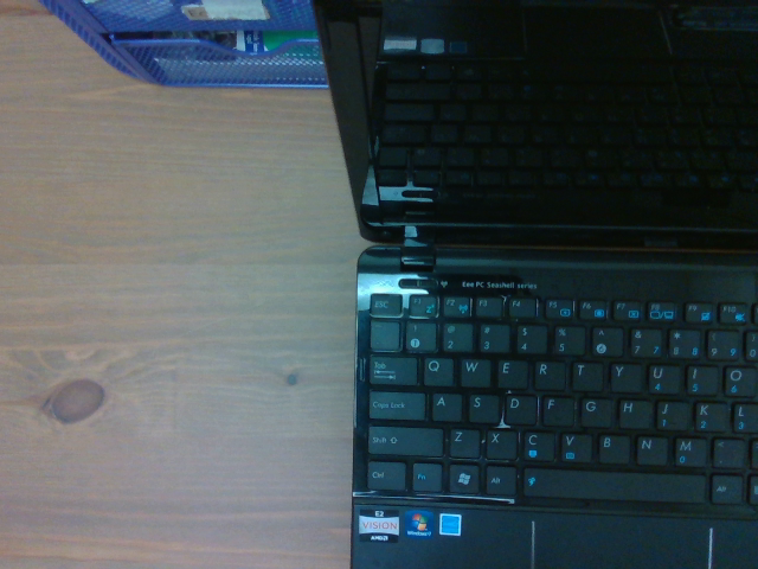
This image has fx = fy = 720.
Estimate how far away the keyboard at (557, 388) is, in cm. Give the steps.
True size: about 11.4 cm
Edge pixels: (555, 506), (561, 256)
Apparent size = sqrt((561 - 555)^2 + (506 - 256)^2) = 250 px
Distance = focal length * true size / apparent size = 720 * 11.4 / 250 = 32.8 cm
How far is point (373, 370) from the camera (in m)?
0.336
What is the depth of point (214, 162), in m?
0.380
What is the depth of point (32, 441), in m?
0.375
